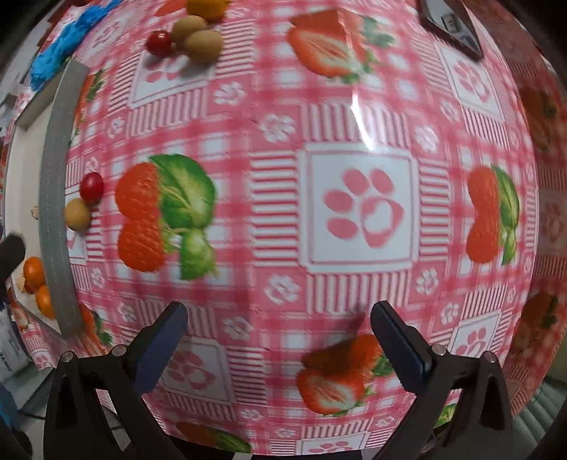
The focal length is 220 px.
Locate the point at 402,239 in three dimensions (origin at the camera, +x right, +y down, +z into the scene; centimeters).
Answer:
(7.4, -0.1, 11.6)

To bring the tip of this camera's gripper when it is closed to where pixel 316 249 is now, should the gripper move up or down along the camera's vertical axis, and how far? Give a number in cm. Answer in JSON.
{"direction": "up", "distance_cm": 3.2}

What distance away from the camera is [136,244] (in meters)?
0.130

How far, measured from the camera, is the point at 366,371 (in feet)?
0.423

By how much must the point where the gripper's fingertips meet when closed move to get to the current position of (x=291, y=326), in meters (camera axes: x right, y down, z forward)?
(0.007, 0.017, 0.000)

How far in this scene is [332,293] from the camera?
124 millimetres

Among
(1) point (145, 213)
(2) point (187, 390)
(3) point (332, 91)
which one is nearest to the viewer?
(3) point (332, 91)

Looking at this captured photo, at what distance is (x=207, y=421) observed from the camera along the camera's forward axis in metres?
0.153

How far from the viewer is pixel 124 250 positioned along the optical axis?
0.132m

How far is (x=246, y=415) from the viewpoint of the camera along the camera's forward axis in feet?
0.480

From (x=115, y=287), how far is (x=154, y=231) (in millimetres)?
68

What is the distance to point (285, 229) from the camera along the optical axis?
0.396 feet

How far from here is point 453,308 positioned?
120 mm

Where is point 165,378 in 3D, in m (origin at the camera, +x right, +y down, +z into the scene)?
(-0.101, 0.122, 0.148)

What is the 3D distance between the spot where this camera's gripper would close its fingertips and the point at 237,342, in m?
0.043

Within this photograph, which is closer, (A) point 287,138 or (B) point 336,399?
(A) point 287,138

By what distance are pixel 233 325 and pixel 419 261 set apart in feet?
0.414

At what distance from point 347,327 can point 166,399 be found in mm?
188

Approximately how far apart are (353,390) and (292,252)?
120mm

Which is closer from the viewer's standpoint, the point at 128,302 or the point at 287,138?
the point at 287,138

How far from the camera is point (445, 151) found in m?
0.105

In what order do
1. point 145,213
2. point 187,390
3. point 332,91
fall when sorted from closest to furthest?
1. point 332,91
2. point 145,213
3. point 187,390

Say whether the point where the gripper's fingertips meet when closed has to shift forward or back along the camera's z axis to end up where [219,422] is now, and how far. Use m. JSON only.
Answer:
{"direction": "forward", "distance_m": 0.022}

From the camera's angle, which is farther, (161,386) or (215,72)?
(161,386)

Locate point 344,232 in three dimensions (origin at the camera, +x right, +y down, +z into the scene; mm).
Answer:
(37, -5, 118)

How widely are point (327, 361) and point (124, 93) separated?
10.24 inches

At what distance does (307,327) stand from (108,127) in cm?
21.6
